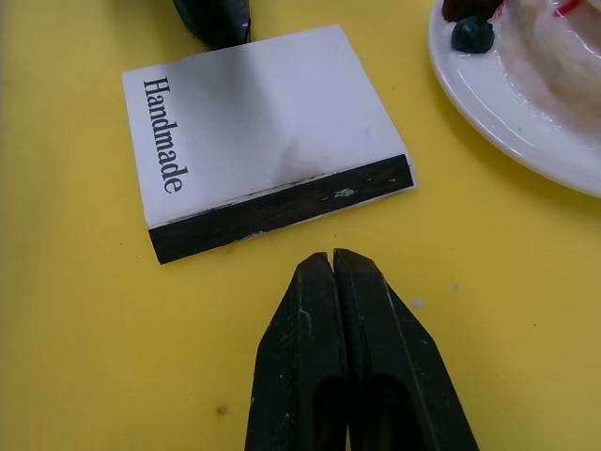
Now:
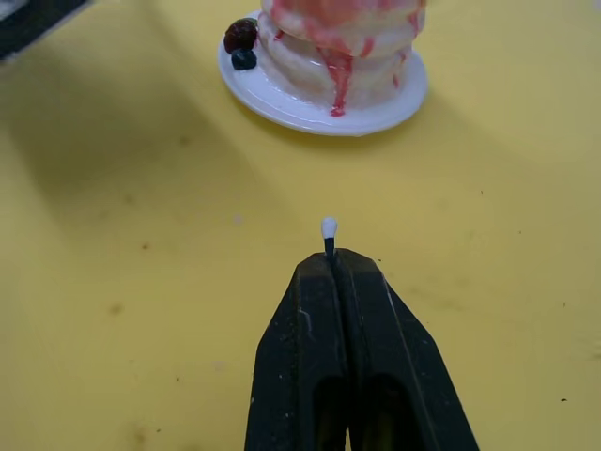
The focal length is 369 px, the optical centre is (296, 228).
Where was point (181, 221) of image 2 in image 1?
hidden
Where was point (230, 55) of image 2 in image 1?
[452, 25]
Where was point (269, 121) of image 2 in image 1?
[487, 144]
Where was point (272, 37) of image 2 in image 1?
[552, 9]
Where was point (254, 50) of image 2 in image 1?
[493, 22]
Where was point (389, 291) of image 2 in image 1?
on the gripper
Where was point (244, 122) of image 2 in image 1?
[448, 137]
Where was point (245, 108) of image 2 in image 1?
[453, 113]
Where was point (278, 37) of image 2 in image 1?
[564, 10]
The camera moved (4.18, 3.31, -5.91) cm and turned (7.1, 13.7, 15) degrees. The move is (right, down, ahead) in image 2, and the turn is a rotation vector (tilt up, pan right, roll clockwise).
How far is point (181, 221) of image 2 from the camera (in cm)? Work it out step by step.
Match in image 1: hidden, so can't triangulate
Depth: about 16.3 cm
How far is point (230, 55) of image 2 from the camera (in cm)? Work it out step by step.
Match in image 1: (452, 25)
Lens distortion: small
Corrected for the turn = (452, 25) rotated by (-7.1, -13.7, -15) degrees = (306, 71)
Disparity in x = 306 - 230 = 76 px
Pixels from centre = 306 - 296 = 10 px
Depth = (focal length * move right - pixels from centre * move ahead) / disparity = (369 * 4.18 - 10 * (-5.91)) / 76 = (1542.42 - (-59.1)) / 76 = 1601.52 / 76 = 21.1 cm
